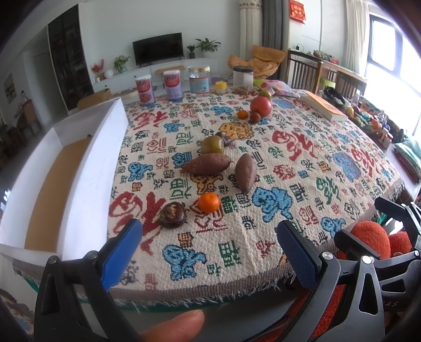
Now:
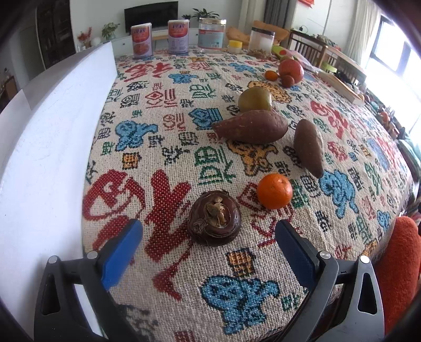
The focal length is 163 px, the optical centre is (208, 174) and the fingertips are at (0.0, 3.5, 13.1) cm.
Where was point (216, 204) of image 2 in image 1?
[170, 207]
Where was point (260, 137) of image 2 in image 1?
[207, 171]
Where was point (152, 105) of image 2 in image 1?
[150, 151]
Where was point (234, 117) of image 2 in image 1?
[192, 160]
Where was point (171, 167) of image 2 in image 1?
[157, 190]
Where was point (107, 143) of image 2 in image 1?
[123, 176]
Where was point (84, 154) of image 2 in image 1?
[110, 182]
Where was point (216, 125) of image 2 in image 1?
[182, 166]
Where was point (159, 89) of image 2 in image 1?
[156, 137]
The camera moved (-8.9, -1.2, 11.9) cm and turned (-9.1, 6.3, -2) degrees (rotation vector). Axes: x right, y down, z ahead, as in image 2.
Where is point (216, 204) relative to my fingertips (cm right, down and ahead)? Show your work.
Same point in image 1: (170, 207)
Lens distortion: small
Corrected for the turn = (170, 207) rotated by (9.1, -6.3, 2) degrees = (151, 180)
Parallax in x = 151 - 216 = -65 px
Pixels from centre = 151 - 208 = -57 px
Depth = (focal length * move right - pixels from centre * move ahead) / parallax = (163 * (-8.9) - (-57) * 11.9) / (-65) = (-1450.7 - (-678.3)) / (-65) = -772.4 / (-65) = 11.9 cm
Right of the camera = (x - centre x) * depth / focal length = (216 - 208) * 11.9 / 163 = 0.6 cm
Down from the camera = (y - centre y) * depth / focal length = (204 - 174) * 11.9 / 163 = 2.2 cm
From the fingertips = (right, down, depth) - fingertips = (0.6, 2.2, 11.9) - (0.0, 3.5, 13.1) = (0.6, -1.3, -1.2) cm
Between the fingers? maybe
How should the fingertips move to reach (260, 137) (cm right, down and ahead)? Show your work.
Same point in image 1: (207, 171)
Lens distortion: small
Corrected for the turn = (207, 171) rotated by (9.1, -6.3, 2) degrees = (189, 144)
Parallax in x = 189 - 260 = -71 px
Pixels from centre = 189 - 208 = -19 px
Depth = (focal length * move right - pixels from centre * move ahead) / parallax = (163 * (-8.9) - (-19) * 11.9) / (-71) = (-1450.7 - (-226.1)) / (-71) = -1224.6 / (-71) = 17.2 cm
Right of the camera: about 5.9 cm
Down from the camera: about -4.1 cm
From the fingertips = (right, down, depth) - fingertips = (5.9, -4.1, 17.2) - (0.0, 3.5, 13.1) = (5.9, -7.6, 4.1) cm
Between the fingers? no
